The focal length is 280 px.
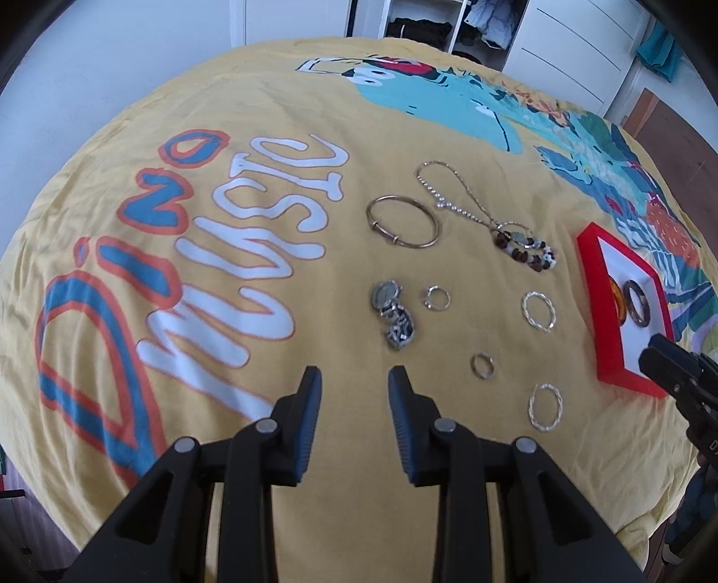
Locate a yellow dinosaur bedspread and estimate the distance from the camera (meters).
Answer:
(278, 72), 0.396 meters

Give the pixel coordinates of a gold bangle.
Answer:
(402,220)

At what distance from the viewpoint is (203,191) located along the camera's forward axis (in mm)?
216

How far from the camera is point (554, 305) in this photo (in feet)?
0.71

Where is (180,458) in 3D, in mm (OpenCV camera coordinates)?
(-50, 45, 57)

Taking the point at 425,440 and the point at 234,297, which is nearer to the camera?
the point at 425,440

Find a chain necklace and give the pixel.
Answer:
(442, 189)

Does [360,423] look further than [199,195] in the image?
No

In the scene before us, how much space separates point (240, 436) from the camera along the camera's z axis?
0.227 feet

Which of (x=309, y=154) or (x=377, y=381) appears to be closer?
(x=377, y=381)

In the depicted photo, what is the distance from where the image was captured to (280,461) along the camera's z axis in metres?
0.07

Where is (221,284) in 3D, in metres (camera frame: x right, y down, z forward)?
(-0.092, -0.012, 0.173)

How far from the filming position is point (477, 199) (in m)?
0.27

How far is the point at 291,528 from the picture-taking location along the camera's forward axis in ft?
0.38

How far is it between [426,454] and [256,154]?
297 millimetres

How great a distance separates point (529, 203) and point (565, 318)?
156 mm

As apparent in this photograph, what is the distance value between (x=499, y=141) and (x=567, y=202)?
150mm

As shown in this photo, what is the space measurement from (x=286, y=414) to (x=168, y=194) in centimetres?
24.9

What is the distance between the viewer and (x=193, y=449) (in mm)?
62

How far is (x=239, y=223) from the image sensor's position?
20.2cm
